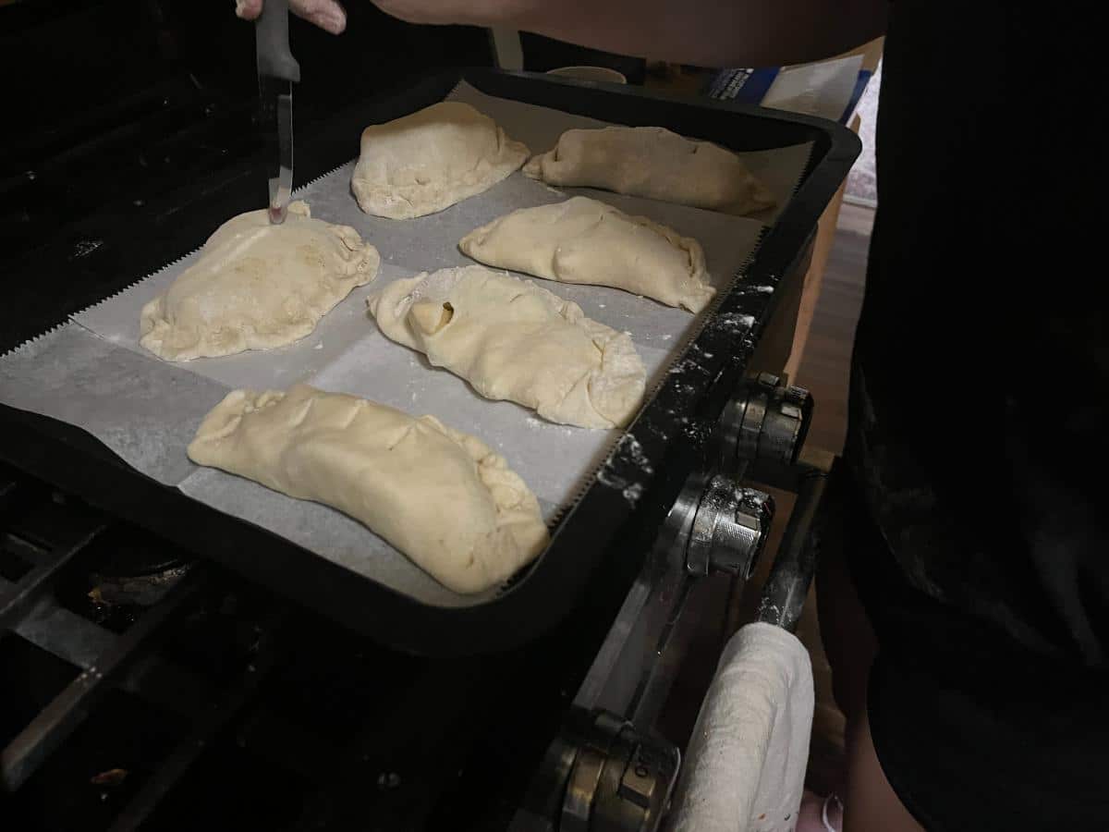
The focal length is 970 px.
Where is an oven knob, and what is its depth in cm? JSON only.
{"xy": [728, 528], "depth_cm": 47.9}
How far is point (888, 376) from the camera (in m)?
0.45
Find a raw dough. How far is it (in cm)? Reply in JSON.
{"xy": [382, 477], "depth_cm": 42.9}
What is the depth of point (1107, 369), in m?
0.36
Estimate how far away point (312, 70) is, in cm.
66.7
